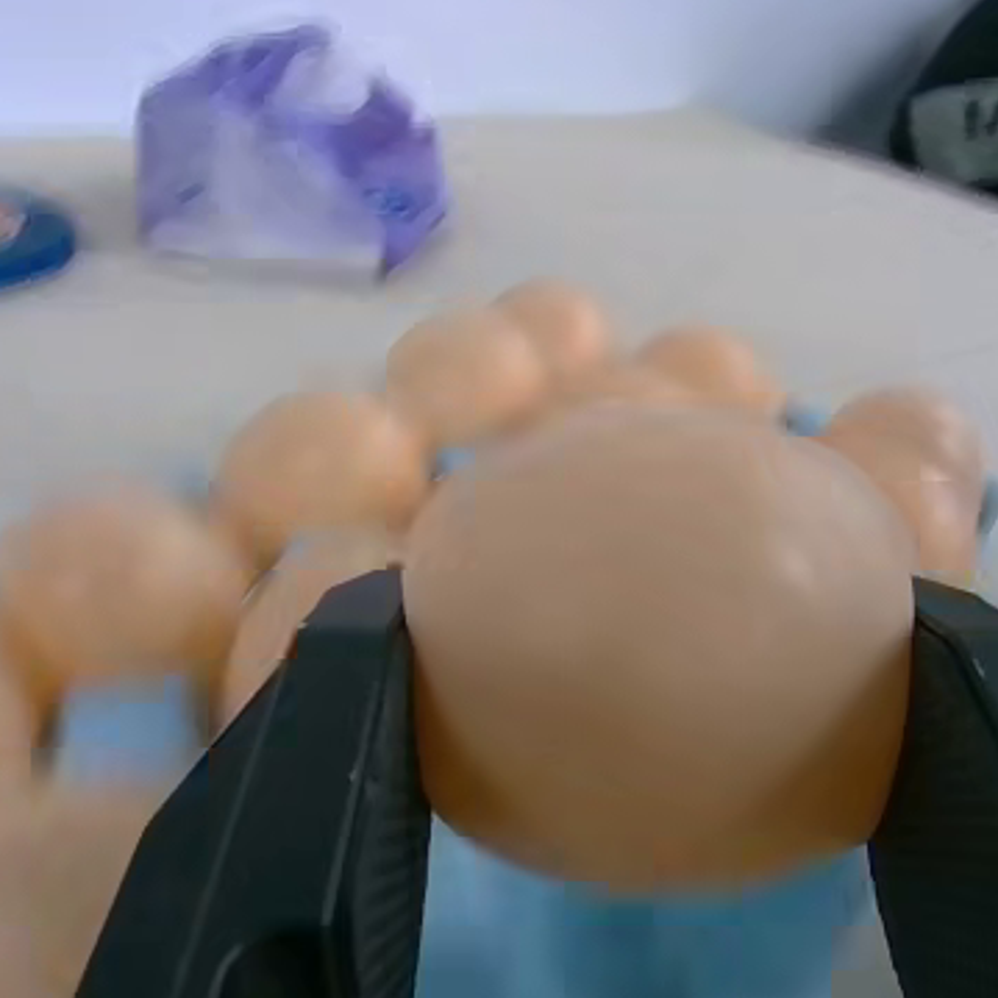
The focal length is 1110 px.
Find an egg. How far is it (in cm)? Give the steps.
Location: (660, 596)
Edges: (415, 649), (907, 649)
Apparent size = 907 − 415 = 492 px
Real size ≈ 3.7 cm
Distance = focal length × real size ÷ apparent size = 1110 × 3.7 ÷ 492 = 8.3 cm
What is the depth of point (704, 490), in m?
0.083
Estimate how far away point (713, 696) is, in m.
0.078
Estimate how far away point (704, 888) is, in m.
0.082
